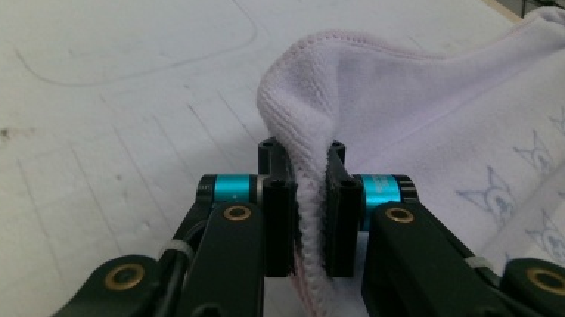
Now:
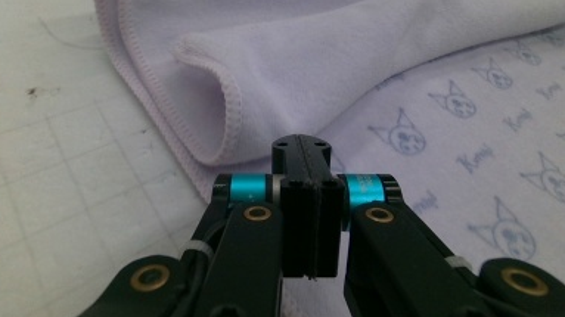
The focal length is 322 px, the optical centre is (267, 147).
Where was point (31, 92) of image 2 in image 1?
[4, 132]
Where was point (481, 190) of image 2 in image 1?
hidden
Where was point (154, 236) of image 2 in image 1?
hidden
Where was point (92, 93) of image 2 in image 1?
[68, 134]
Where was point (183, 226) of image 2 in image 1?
hidden
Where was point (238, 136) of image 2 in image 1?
hidden
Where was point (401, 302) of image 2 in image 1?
on the gripper
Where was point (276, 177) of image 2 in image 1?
on the gripper
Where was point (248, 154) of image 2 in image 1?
hidden
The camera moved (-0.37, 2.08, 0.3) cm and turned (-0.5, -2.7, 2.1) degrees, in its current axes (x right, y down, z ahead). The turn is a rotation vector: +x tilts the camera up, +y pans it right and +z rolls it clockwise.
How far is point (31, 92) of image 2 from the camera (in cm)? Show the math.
In image 1: (4, 132)
Lens distortion: small
Without the rotation = (4, 132) rotated by (0.5, 2.7, -2.1) degrees = (28, 139)
Disparity in y = 139 − 92 = 47 px
Pixels from centre = 139 − 147 = -8 px
Depth = (focal length × move down − pixels from centre × move ahead) ÷ disparity = (322 × 2.08 − (-8) × 0.3) ÷ 47 = (669.76 − (-2.4)) ÷ 47 = 672.16 ÷ 47 = 14.3 cm
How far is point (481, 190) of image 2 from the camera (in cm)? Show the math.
In image 1: hidden, so can't triangulate
Estimated depth ≈ 15.4 cm
